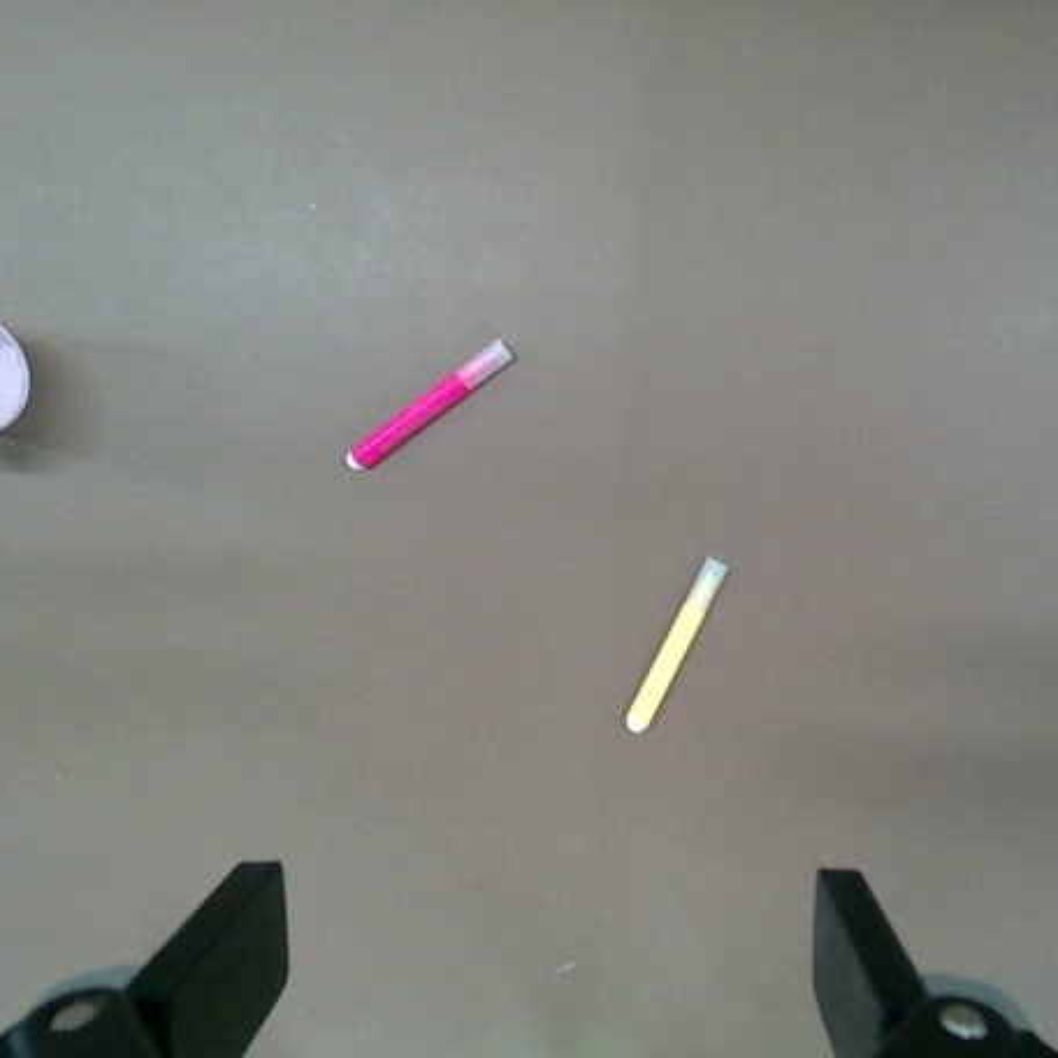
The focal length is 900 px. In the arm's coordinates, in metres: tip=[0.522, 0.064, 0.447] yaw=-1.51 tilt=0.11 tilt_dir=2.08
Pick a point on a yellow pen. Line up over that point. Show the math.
Yellow pen: pixel (678, 646)
Spot straight below the gripper: (664, 540)
Gap right in the picture ≈ 0.010 m
Gap up in the picture ≈ -0.072 m
Picture right, in the arm's axes = (cos(yaw), sin(yaw)) = (cos(-1.51), sin(-1.51)) = (0.061, -0.998)
Picture up, in the arm's axes = (-sin(yaw), cos(yaw)) = (0.998, 0.061)
Move = gap right * picture right + gap up * picture up = 0.010 * (0.061, -0.998) + (-0.072) * (0.998, 0.061) = (-0.071, -0.014) m
Goal = tip + move = (0.522, 0.064) + (-0.071, -0.014) = (0.451, 0.050) m
Length of the move = sqrt((-0.071)^2 + (-0.014)^2) = 0.072 m
Lined up already (within 0.02 m)? 0.072 >= 0.02, so no
